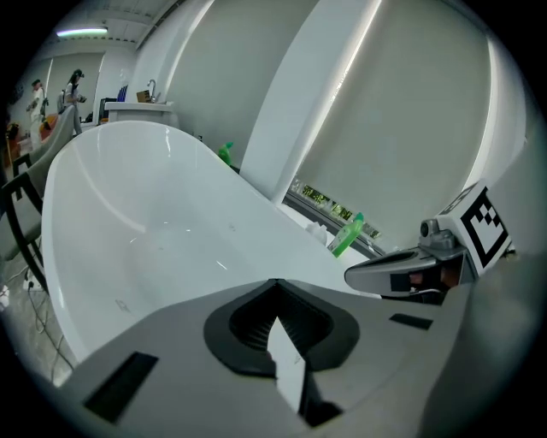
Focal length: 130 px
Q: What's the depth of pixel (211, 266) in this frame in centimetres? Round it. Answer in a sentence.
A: Relative to the camera, pixel (211, 266) sits at a depth of 55 centimetres.
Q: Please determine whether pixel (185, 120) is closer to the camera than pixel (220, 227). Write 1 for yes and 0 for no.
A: 0
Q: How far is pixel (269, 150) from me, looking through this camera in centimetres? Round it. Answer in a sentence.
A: The z-distance from the camera to pixel (269, 150) is 47 centimetres.
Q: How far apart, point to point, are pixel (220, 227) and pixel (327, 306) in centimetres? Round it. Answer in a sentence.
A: A string stretched from pixel (220, 227) to pixel (327, 306) would measure 60 centimetres.
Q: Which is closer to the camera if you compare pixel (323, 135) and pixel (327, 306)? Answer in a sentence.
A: Of pixel (323, 135) and pixel (327, 306), nearest the camera position is pixel (327, 306).
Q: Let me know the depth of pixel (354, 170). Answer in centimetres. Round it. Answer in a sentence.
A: Judging by eye, pixel (354, 170) is 49 centimetres from the camera.
